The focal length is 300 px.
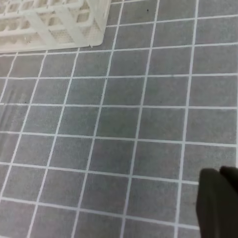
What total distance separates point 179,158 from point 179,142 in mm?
17

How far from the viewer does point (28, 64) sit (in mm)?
398

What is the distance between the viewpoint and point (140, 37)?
36.6 cm

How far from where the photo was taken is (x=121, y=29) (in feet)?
1.25

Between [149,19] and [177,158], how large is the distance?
0.18 m

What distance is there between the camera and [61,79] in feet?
1.22

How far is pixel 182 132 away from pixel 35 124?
6.67 inches

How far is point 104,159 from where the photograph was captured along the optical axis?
0.31 metres

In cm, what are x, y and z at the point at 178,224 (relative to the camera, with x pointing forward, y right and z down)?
(26.4, 5.1, 9.2)

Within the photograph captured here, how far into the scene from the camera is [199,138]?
0.29 m

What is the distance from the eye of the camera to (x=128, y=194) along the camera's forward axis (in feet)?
0.94

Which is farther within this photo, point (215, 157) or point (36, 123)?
point (36, 123)

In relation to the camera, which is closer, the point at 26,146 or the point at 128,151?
the point at 128,151

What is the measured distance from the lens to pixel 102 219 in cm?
28.3

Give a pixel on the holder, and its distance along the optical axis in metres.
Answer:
(50, 24), 0.357 metres

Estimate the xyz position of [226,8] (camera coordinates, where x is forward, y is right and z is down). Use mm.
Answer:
(350, 120, -123)

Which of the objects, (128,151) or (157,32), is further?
(157,32)
